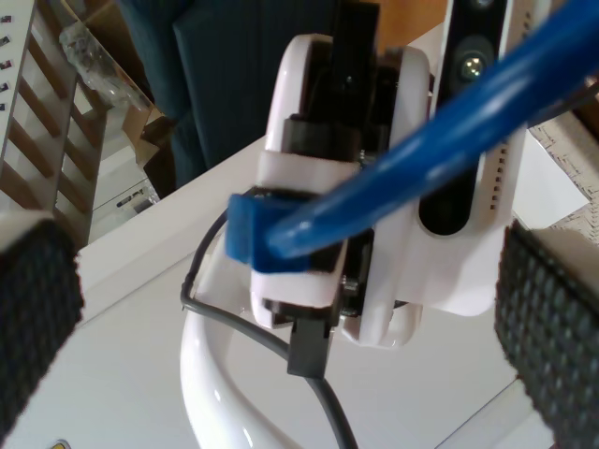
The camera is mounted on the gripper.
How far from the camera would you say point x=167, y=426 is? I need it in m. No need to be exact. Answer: I'd estimate 1.3 meters.
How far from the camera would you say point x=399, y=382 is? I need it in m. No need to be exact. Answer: I'd estimate 1.5 meters.
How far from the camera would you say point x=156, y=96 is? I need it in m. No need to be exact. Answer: I'd estimate 2.2 meters.
